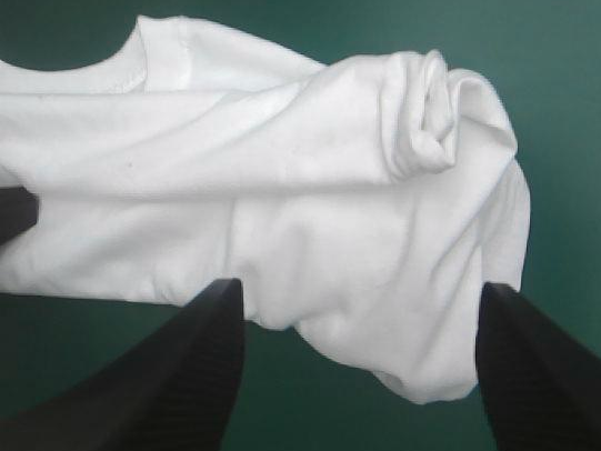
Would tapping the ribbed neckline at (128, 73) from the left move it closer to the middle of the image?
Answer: yes
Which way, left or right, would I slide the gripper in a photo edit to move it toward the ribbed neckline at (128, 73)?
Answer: left
